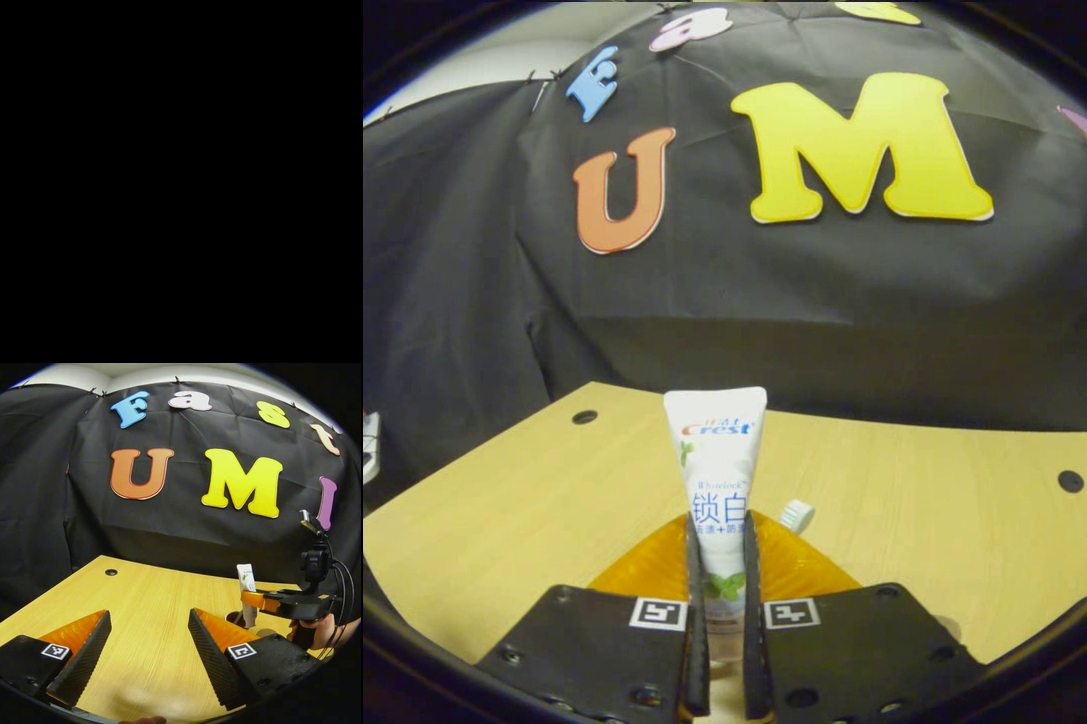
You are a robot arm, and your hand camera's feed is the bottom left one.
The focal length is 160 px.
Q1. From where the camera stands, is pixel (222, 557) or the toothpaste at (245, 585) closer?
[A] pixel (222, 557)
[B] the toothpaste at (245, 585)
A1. [B]

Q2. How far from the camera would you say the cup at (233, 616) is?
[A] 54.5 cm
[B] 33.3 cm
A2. [B]

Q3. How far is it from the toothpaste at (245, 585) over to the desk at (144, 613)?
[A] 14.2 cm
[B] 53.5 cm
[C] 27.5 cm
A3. [C]

